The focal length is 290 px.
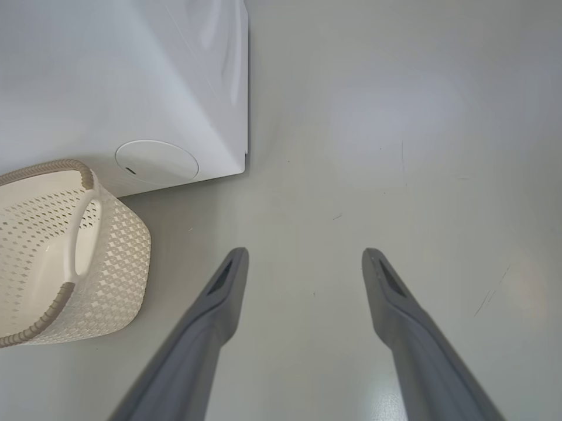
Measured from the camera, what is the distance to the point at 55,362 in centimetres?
38.7

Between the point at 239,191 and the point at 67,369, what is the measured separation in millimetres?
324

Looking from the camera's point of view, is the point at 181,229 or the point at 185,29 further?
the point at 181,229

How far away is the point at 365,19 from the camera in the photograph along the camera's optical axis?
19.67 inches

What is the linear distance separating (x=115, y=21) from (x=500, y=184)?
0.40 metres

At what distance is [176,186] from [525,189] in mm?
459

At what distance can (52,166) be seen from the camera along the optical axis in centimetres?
35.5

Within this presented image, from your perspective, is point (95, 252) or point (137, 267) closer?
point (95, 252)

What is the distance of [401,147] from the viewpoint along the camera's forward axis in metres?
0.37

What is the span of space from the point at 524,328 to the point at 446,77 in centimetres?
33.4

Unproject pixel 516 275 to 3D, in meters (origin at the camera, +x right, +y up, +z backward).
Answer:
(0.233, -0.064, -0.269)

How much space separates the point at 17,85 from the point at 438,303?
454 mm

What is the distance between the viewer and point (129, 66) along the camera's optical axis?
25.7 centimetres

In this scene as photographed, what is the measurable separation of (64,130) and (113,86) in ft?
0.32

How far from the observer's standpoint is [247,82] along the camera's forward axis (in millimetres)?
486

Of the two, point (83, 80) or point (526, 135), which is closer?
point (83, 80)

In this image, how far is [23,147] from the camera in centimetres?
34.3

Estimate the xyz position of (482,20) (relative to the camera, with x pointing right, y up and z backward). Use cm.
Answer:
(31.4, 29.8, -42.1)

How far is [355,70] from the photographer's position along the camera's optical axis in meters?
0.45

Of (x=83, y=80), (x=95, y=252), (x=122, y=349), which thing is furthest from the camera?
(x=122, y=349)

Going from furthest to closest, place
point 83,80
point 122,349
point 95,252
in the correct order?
point 122,349, point 95,252, point 83,80

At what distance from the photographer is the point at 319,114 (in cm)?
43.2

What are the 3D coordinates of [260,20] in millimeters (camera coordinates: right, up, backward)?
(-41, 387, -581)
